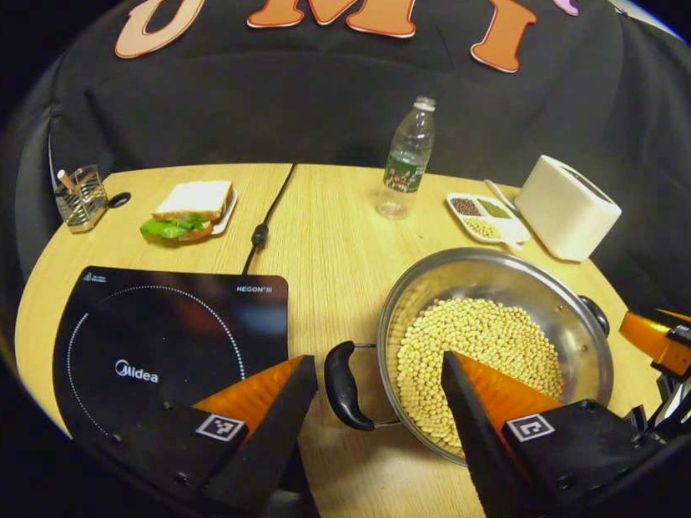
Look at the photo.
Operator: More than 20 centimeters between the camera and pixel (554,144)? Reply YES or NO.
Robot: YES
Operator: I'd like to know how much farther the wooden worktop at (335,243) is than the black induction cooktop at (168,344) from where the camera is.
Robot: roughly 19.8 centimeters
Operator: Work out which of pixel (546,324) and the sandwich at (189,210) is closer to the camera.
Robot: pixel (546,324)
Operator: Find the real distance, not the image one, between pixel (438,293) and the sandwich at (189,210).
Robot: roughly 35.5 centimeters
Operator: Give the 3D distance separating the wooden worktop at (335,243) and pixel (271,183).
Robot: roughly 23.3 centimeters
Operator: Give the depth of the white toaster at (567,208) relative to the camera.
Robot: roughly 36.1 centimeters
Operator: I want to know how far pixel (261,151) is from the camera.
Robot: roughly 55.6 centimeters
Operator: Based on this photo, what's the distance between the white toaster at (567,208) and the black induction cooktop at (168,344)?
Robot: roughly 61.9 centimeters
